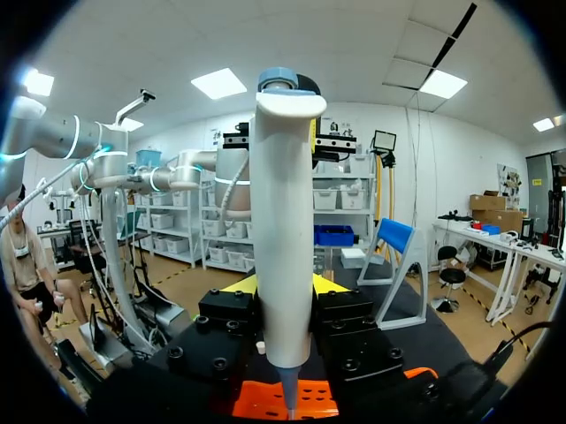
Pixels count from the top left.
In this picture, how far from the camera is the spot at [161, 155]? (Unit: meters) 3.318
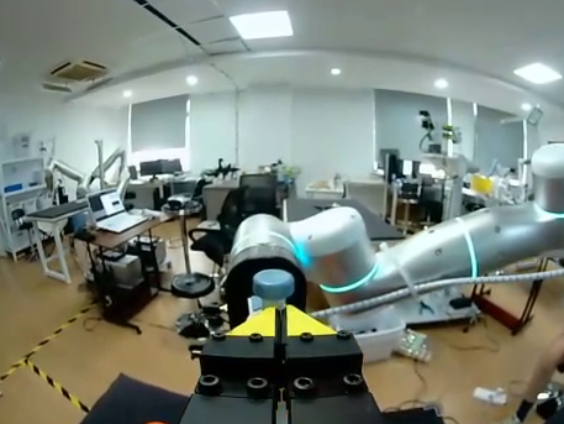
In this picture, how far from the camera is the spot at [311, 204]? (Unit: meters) 2.336
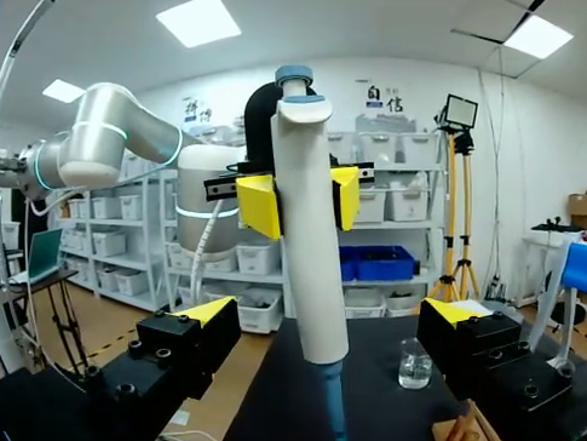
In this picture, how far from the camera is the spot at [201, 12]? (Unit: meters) 1.439
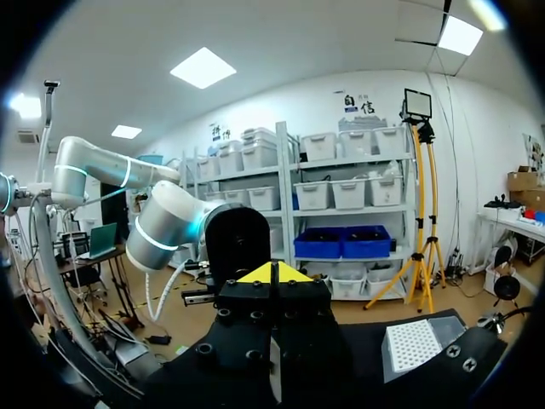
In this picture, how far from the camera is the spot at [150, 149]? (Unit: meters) 3.536
